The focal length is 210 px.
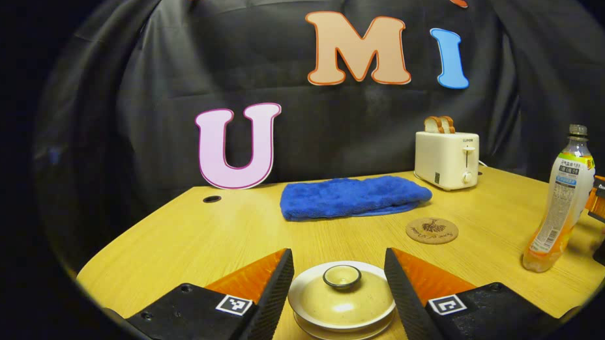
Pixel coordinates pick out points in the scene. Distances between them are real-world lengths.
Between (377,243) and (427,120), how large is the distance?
52.6 centimetres

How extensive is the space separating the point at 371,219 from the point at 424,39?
2.612 ft

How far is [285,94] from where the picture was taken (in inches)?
25.72

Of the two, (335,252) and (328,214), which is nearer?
(335,252)

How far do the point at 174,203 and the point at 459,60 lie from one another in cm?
120.9

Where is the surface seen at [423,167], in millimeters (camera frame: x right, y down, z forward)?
(389, -5, 593)

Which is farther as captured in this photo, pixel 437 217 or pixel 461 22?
pixel 461 22

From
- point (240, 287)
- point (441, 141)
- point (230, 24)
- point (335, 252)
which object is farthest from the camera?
point (230, 24)

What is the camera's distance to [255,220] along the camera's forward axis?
0.418 metres

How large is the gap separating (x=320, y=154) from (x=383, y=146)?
0.229 meters

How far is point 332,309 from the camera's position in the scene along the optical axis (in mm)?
110

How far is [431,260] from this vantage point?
0.217 meters

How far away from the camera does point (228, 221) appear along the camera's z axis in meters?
0.413

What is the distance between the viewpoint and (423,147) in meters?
0.590

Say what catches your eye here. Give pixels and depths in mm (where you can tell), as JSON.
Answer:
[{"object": "white toaster", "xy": [446, 158], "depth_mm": 456}, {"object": "round cork coaster", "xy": [431, 228], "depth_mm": 292}, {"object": "water bottle", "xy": [558, 200]}, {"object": "folded blue towel", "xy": [353, 195], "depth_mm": 435}, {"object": "wooden table", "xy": [216, 241], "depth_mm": 325}, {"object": "cream teacup", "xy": [342, 314], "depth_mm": 105}]

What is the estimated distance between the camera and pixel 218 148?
0.679 metres

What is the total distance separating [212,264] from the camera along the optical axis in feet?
0.843

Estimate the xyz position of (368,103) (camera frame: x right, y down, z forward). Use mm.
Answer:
(221, -259, 655)
